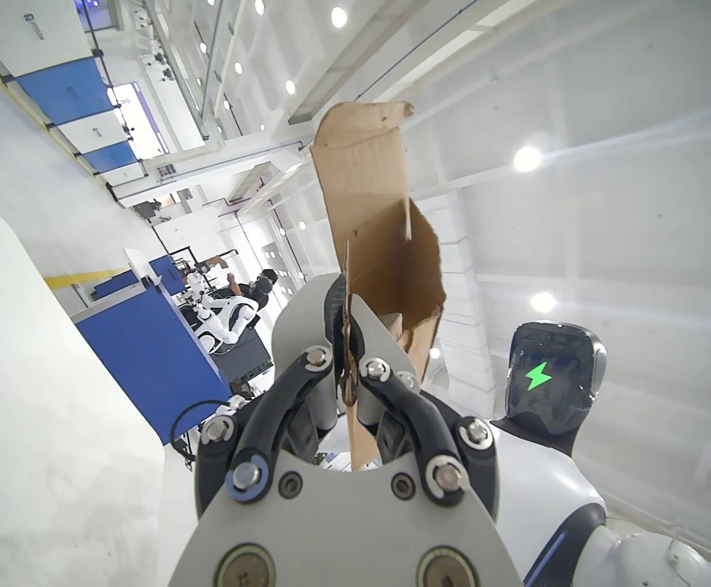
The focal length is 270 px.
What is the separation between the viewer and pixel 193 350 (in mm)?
1096

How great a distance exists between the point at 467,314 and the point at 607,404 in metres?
2.327

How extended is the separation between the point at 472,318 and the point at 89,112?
21.680 feet

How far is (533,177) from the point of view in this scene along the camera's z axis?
128.10 inches

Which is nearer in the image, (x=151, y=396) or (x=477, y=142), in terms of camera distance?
(x=151, y=396)

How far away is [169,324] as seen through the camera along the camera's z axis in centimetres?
103.0

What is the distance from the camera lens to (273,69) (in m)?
4.699

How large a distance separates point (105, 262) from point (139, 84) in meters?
4.439

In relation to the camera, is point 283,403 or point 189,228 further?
point 189,228

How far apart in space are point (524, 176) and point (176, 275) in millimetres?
4310

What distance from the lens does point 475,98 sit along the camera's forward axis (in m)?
3.269

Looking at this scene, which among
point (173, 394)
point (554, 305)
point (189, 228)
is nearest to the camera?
point (173, 394)

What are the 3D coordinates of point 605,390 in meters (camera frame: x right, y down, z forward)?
(3.684, 1.283, 3.539)

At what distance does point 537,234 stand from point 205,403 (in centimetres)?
425.6

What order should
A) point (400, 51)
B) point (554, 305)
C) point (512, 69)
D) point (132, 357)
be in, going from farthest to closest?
1. point (554, 305)
2. point (400, 51)
3. point (512, 69)
4. point (132, 357)

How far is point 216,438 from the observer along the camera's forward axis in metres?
0.071

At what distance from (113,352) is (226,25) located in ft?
20.262

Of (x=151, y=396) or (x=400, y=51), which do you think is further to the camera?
(x=400, y=51)

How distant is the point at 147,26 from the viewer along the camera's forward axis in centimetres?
447.7

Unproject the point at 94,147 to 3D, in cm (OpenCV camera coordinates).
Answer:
(-405.3, -245.6, 395.7)

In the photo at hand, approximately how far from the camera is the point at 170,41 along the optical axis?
16.158ft

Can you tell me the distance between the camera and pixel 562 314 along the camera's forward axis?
3.764 m

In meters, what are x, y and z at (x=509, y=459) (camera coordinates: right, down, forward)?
(0.245, 0.239, 0.384)
